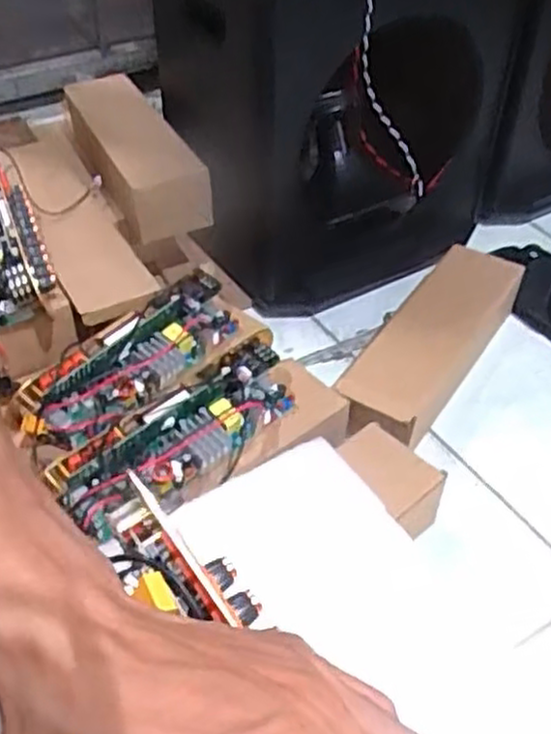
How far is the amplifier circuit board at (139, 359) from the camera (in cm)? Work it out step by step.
Edge pixels: (22, 430), (219, 305)
Real size: about 23.8 cm
Size in pixels = sqrt((219 - 22)^2 + (430 - 305)^2) = 233 px
Focal length: about 740 px
Distance from the camera = focal length * real size / size in pixels = 740 * 23.8 / 233 = 75.6 cm
